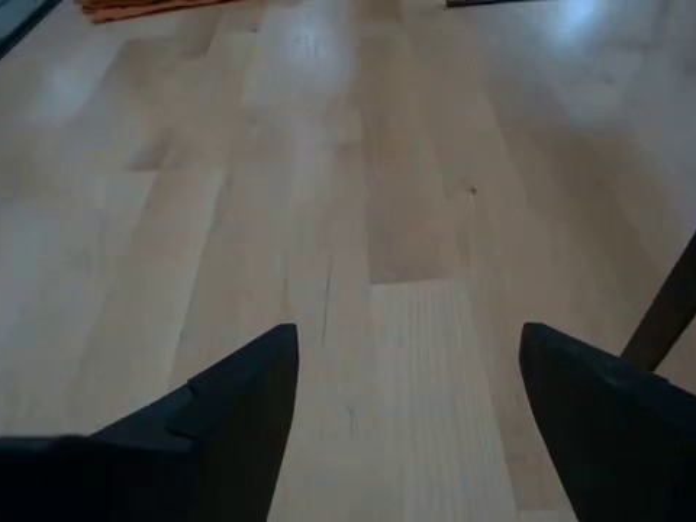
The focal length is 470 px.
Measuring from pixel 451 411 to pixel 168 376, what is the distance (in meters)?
0.118

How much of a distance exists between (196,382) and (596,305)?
0.183m

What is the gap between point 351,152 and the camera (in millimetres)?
292

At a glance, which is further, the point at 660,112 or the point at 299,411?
the point at 660,112

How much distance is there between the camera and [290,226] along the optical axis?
0.830ft

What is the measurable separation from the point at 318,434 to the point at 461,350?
6.7 centimetres

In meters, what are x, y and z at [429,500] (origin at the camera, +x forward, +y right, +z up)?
(0.157, 0.028, -0.081)

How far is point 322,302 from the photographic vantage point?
217 mm

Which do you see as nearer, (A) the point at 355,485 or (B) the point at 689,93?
(A) the point at 355,485

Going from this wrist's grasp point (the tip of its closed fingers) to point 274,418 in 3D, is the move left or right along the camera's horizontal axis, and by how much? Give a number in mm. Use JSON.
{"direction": "left", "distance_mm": 28}

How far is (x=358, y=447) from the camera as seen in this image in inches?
6.75

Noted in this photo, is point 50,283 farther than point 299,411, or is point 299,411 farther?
point 50,283

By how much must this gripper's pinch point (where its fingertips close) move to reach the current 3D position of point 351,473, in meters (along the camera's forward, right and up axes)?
(0.057, -0.013, -0.056)

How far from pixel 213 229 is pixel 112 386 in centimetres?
9.5

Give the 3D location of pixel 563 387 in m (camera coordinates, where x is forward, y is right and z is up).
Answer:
(0.084, 0.040, -0.023)

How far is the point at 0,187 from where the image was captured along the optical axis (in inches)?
12.05

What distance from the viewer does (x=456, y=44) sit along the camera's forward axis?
14.76 inches

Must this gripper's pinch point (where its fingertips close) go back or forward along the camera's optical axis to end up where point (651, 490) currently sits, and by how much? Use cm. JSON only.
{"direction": "back", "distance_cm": 4.6}

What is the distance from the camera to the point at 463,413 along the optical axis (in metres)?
0.175

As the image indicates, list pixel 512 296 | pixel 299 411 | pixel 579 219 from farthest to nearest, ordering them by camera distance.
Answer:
pixel 579 219 → pixel 512 296 → pixel 299 411

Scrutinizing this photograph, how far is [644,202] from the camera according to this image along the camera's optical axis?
238 mm

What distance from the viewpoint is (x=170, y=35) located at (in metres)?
0.446

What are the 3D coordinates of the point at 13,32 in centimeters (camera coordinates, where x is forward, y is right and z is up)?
(48.9, -34.1, 23.3)

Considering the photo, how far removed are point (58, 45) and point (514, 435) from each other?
0.518 m

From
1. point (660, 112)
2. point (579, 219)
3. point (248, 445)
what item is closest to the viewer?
point (248, 445)

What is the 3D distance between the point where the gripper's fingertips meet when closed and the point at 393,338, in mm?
93

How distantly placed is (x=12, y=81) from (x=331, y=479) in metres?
0.440
